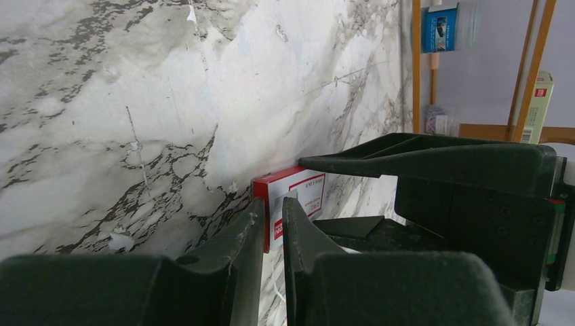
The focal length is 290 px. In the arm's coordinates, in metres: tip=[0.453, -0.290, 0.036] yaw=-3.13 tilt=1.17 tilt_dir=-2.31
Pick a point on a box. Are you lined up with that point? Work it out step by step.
Box: at (298, 183)
Where the gripper would land if lowered vertically: (252, 199)
Error right in the image ≈ 0.031 m
Error up in the image ≈ 0.006 m
Image right, in the arm's axes = (cos(yaw), sin(yaw)) = (cos(-3.13), sin(-3.13)) = (-1.000, -0.012)
Image up, in the arm's axes = (-sin(yaw), cos(yaw)) = (0.012, -1.000)
Move = error right × image right + error up × image up = 0.031 × (-1.000, -0.012) + 0.006 × (0.012, -1.000) = (-0.031, -0.006) m
Goal = tip + move = (0.453, -0.290) + (-0.031, -0.006) = (0.422, -0.296) m
Length of the move = √((-0.031)² + (-0.006)²) = 0.032 m
Lined up (within 0.02 m)? 0.032 ≥ 0.02, so no
